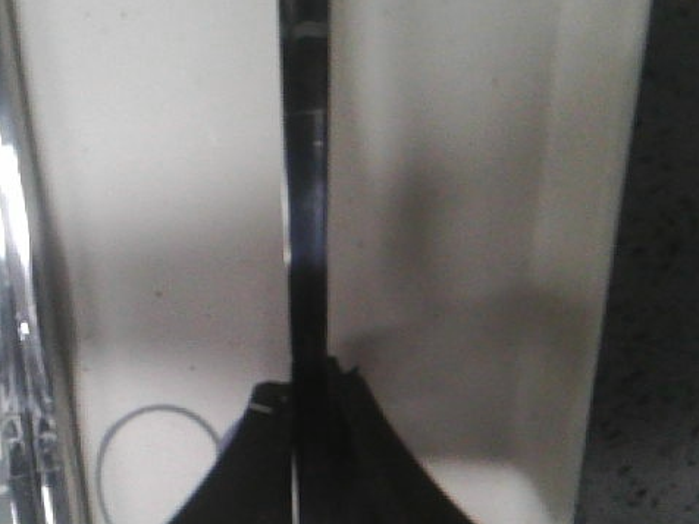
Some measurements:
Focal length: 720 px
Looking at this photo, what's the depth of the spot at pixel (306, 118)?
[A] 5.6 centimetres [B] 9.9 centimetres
B

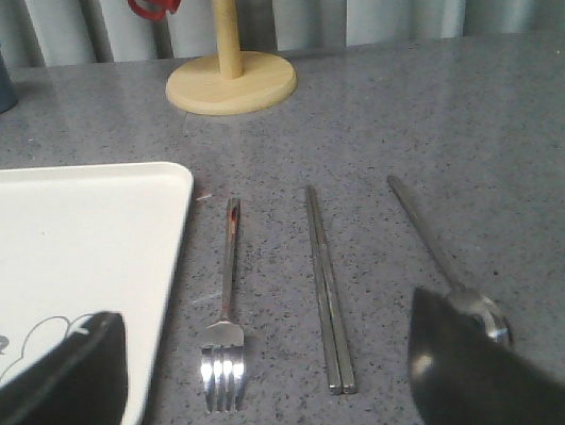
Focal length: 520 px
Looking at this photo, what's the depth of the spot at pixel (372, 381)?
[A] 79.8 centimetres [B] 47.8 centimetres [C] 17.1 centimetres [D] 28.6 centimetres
D

